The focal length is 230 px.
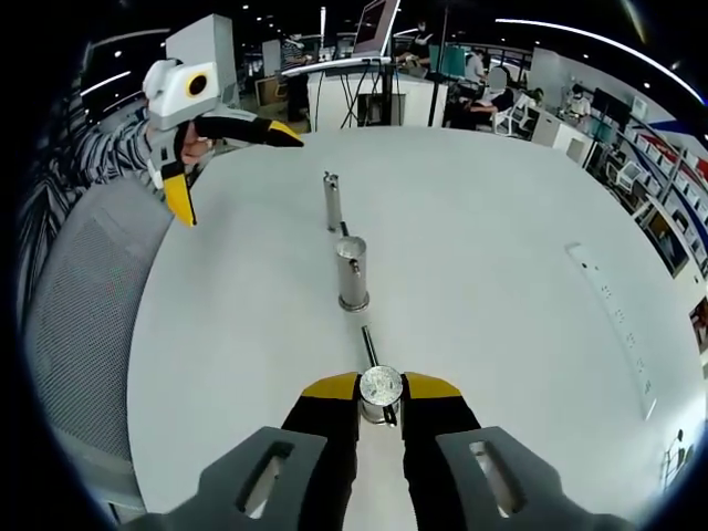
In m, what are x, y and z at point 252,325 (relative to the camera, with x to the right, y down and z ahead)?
(-0.098, 0.047, 0.178)

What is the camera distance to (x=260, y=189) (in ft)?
1.005

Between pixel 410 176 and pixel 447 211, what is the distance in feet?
0.305

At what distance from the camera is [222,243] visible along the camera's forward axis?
9.36 inches

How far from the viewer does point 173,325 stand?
0.169 meters

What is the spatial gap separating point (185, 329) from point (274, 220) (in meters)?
0.161

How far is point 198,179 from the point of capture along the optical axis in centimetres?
34.9

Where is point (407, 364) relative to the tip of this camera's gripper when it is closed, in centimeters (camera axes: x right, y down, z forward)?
(2.5, 0.8, 3.8)

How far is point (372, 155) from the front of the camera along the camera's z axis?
1.226 ft

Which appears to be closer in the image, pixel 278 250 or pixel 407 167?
pixel 278 250

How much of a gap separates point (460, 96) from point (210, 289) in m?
2.610

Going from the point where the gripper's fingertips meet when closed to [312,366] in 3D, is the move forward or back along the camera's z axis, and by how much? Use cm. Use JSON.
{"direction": "forward", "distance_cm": 3.5}

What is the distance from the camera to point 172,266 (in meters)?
0.216

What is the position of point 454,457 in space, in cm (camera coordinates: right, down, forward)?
(2.4, 5.3, 4.7)

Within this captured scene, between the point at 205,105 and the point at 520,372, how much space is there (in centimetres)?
40.0

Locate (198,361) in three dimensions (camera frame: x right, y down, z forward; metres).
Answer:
(-0.147, 0.078, 0.152)

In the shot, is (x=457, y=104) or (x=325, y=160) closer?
(x=325, y=160)

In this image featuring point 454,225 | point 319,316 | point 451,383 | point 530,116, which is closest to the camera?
point 451,383

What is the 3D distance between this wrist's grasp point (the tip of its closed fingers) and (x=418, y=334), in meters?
0.065

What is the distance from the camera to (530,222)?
27.6cm

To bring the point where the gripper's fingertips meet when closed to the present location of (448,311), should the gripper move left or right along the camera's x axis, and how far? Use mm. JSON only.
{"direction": "right", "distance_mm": 64}

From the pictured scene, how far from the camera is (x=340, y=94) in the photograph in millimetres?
1503

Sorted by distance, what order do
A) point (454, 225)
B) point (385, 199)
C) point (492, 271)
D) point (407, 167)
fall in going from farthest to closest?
1. point (407, 167)
2. point (385, 199)
3. point (454, 225)
4. point (492, 271)

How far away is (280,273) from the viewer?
0.212m

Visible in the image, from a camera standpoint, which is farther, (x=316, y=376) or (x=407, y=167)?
(x=407, y=167)

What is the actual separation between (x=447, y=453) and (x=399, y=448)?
99 mm

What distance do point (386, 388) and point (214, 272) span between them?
0.700 ft
